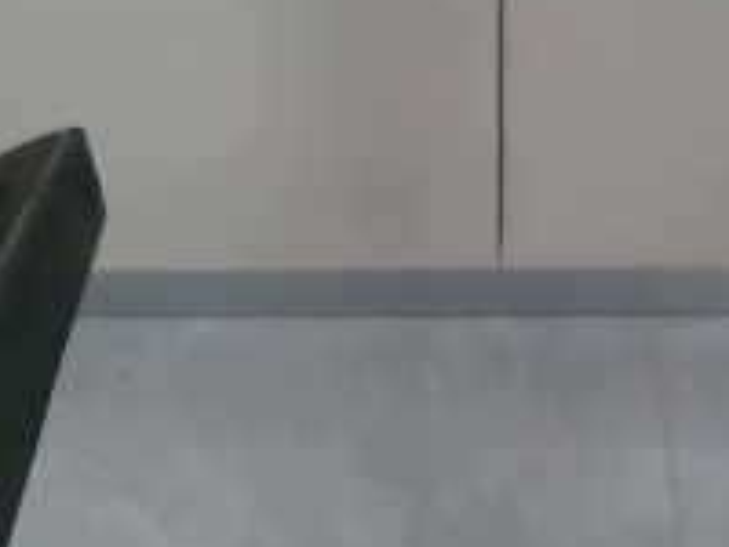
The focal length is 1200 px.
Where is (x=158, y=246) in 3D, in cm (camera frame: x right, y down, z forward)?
(-14.7, -2.1, 86.4)

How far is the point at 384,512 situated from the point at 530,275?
224mm

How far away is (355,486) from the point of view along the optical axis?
2.947 ft

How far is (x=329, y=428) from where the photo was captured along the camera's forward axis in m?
0.934

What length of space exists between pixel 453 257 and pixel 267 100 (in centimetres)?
19.2

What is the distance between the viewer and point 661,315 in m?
0.974

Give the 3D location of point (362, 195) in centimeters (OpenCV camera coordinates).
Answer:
(-0.1, -5.5, 81.9)

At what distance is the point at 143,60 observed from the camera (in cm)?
73.9

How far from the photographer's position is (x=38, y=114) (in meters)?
0.781

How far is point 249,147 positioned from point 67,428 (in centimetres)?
30.2

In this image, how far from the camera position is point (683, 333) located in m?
0.965

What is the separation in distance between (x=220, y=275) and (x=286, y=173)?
0.183 m

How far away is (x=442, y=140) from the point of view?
778 mm

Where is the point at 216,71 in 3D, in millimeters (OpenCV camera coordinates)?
(-91, -127, 741)

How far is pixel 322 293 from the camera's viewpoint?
0.990 meters

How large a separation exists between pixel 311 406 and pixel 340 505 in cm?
9.3

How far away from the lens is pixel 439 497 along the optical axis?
885 millimetres

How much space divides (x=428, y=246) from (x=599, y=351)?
0.652 feet
